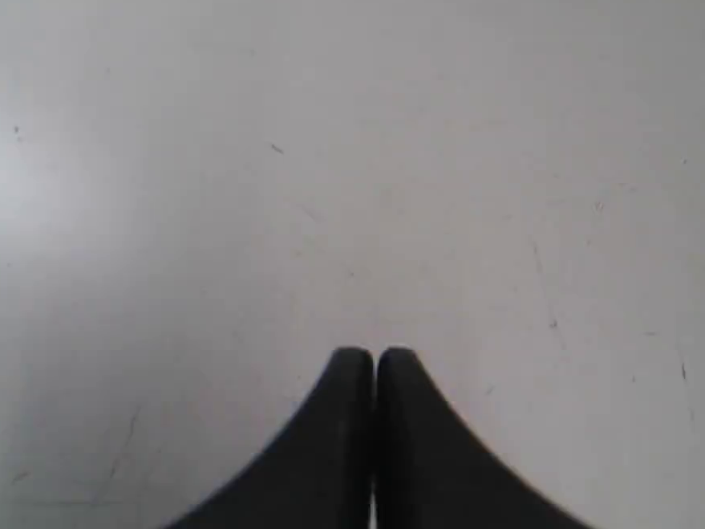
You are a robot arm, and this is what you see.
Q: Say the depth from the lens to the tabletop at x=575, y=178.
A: Approx. 32.5 cm
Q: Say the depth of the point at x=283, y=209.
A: Approx. 32.9 cm
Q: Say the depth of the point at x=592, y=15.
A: Approx. 35.6 cm
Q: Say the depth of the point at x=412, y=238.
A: Approx. 31.9 cm
